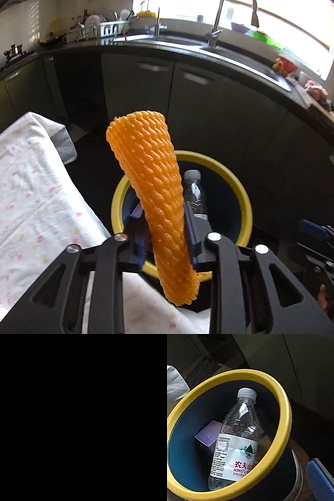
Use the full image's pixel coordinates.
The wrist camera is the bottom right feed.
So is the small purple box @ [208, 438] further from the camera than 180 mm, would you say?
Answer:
Yes.
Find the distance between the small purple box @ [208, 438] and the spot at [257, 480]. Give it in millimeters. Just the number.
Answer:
162
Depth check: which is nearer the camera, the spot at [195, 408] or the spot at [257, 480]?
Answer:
spot at [257, 480]
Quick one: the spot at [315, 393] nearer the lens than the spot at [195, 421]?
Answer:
No.
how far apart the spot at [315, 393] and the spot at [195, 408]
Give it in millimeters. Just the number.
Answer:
550
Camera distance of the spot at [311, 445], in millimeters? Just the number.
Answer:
849
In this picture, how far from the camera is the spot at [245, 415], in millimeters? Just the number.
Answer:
290
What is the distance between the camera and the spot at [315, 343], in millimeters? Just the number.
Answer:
505
